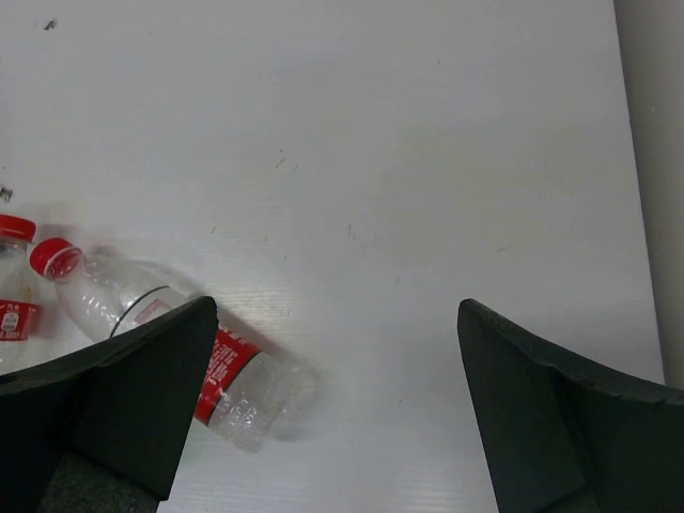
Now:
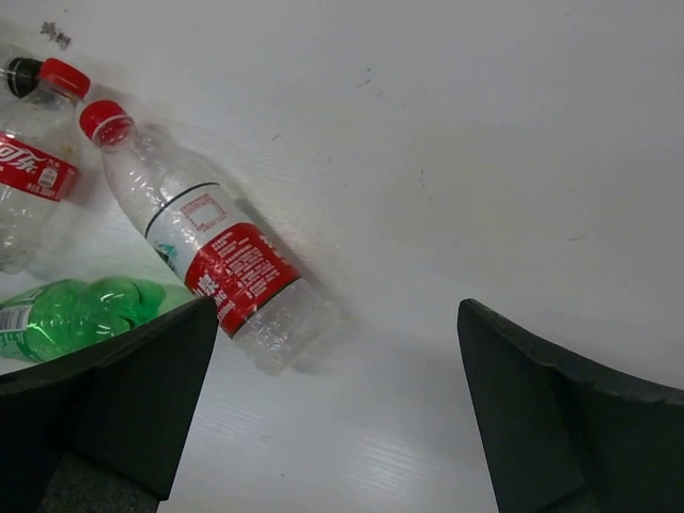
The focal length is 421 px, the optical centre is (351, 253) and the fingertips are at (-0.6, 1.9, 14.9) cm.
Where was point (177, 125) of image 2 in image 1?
[123, 242]
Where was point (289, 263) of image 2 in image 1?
[246, 341]
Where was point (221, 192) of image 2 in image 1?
[172, 293]
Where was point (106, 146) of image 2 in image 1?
[58, 279]
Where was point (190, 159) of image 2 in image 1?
[138, 270]
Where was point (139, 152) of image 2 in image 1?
[91, 275]
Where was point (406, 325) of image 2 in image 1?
[373, 369]
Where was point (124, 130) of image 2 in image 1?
[71, 261]
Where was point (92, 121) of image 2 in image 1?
[41, 259]
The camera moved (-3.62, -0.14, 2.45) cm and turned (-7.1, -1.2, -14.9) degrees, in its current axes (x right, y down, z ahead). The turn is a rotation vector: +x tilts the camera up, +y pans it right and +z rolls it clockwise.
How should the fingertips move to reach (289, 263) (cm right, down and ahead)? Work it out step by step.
Same point in image 1: (246, 341)
Lens distortion: small
Without the rotation = (246, 341) rotated by (7.1, 1.2, 14.9) degrees = (245, 260)
Disparity in x = 245 - 289 = -44 px
Pixels from centre = 245 - 351 = -106 px
Depth = (focal length * move right - pixels from centre * move ahead) / disparity = (421 * (-3.62) - (-106) * 2.45) / (-44) = (-1524.02 - (-259.7)) / (-44) = -1264.32 / (-44) = 28.7 cm
Right of the camera = (x - centre x) * depth / focal length = (289 - 351) * 28.7 / 421 = -4.2 cm
Down from the camera = (y - centre y) * depth / focal length = (263 - 253) * 28.7 / 421 = 0.7 cm
From the fingertips = (right, down, depth) - fingertips = (-4.2, 0.7, 28.7) - (-0.6, 1.9, 14.9) = (-3.6, -1.2, 13.8) cm
Would the fingertips close on that exact spot? no
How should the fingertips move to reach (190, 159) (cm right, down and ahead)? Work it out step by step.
Same point in image 1: (138, 270)
Lens distortion: small
Without the rotation = (138, 270) rotated by (7.1, 1.2, 14.9) degrees = (156, 164)
Disparity in x = 156 - 190 = -34 px
Pixels from centre = 156 - 351 = -195 px
Depth = (focal length * move right - pixels from centre * move ahead) / disparity = (421 * (-3.62) - (-195) * 2.45) / (-34) = (-1524.02 - (-477.75)) / (-34) = -1046.27 / (-34) = 30.8 cm
Right of the camera = (x - centre x) * depth / focal length = (190 - 351) * 30.8 / 421 = -11.8 cm
Down from the camera = (y - centre y) * depth / focal length = (159 - 253) * 30.8 / 421 = -6.9 cm
From the fingertips = (right, down, depth) - fingertips = (-11.8, -6.9, 30.8) - (-0.6, 1.9, 14.9) = (-11.2, -8.8, 15.9) cm
Would the fingertips close on that exact spot? no
